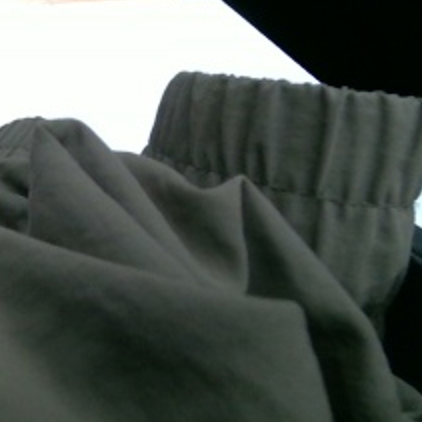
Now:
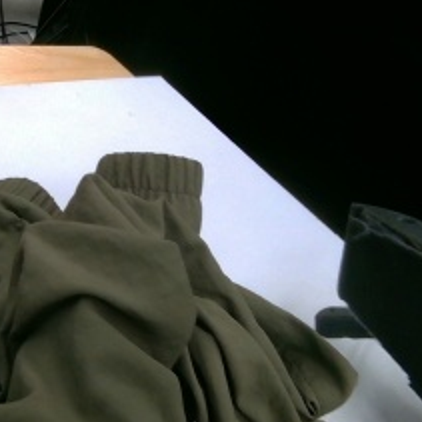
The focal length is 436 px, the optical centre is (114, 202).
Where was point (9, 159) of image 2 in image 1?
[28, 98]
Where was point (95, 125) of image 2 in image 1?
[138, 53]
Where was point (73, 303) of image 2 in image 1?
moved
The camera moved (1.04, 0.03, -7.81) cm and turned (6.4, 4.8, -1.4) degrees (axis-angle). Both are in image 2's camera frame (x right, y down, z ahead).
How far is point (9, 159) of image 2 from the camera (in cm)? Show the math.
Match in image 1: (28, 98)
Lens distortion: small
With the camera's turn undone = (28, 98) rotated by (-6.4, -4.8, 1.4) degrees = (-7, 144)
Parallax in x = -7 - 9 = -16 px
Pixels from centre = -7 - 114 = -121 px
Depth = (focal length * move right - pixels from centre * move ahead) / parallax = (436 * 1.04 - (-121) * (-7.81)) / (-16) = (453.44 - 945.01) / (-16) = -491.57 / (-16) = 30.7 cm
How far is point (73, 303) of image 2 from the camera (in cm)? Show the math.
Match in image 1: it moved, so can't triangulate
Estimated depth: about 11.0 cm
